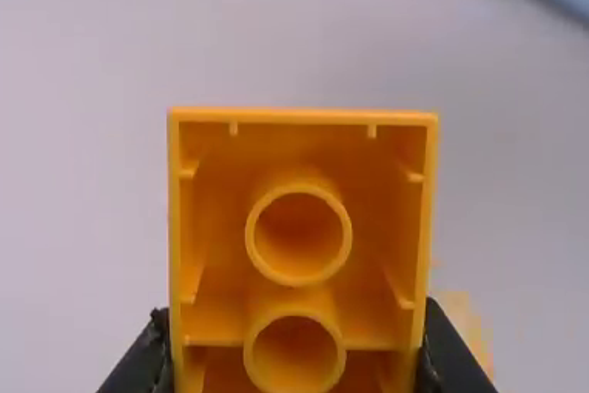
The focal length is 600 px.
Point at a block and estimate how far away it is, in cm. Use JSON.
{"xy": [302, 207], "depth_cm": 8.3}
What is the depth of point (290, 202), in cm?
8.3
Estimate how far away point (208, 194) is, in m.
0.084
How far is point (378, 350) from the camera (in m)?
0.083
